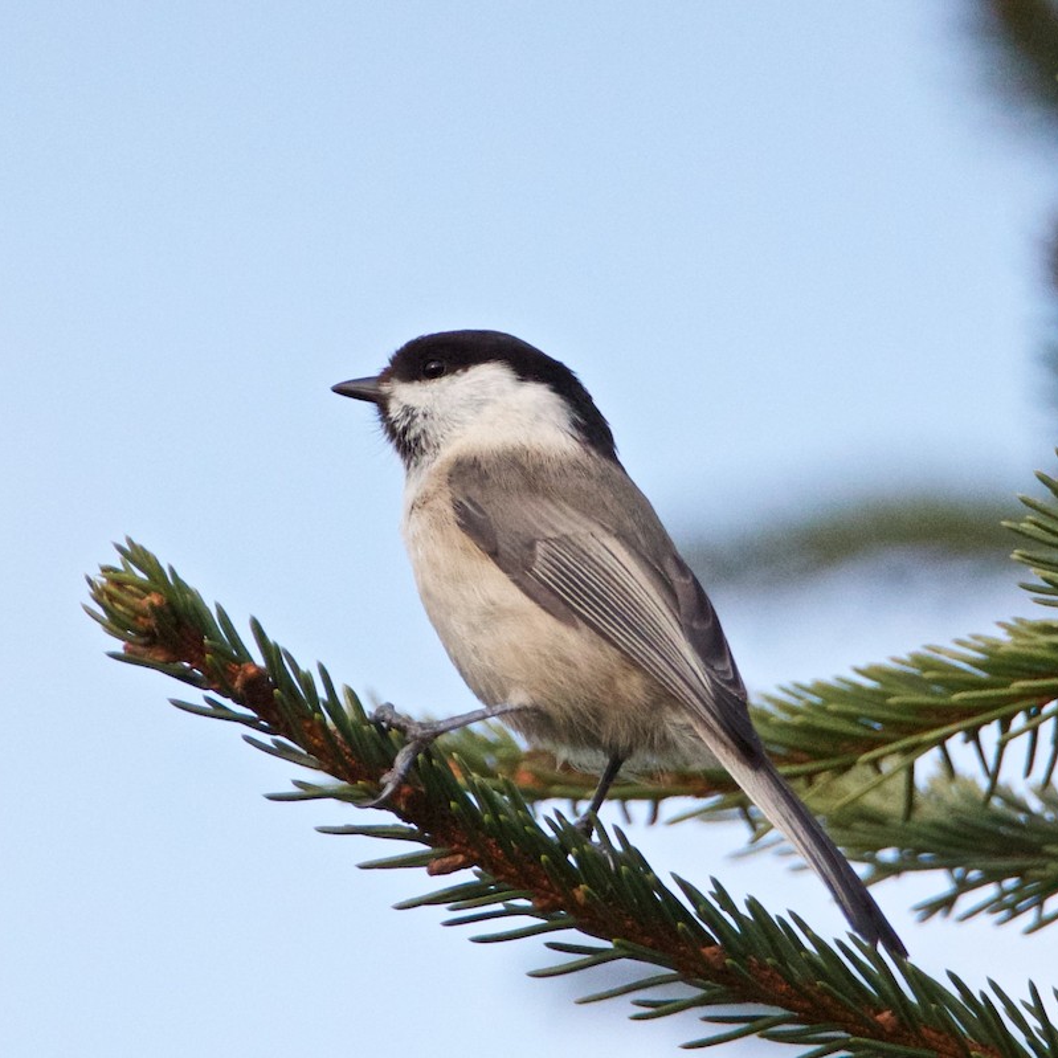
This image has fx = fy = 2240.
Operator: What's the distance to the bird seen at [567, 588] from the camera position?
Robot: Approximately 12.6 inches
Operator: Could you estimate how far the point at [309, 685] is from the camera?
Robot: Approximately 9.1 inches
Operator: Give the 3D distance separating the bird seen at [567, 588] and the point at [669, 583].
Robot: Approximately 0.6 inches
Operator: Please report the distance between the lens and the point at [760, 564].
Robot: Approximately 12.6 inches
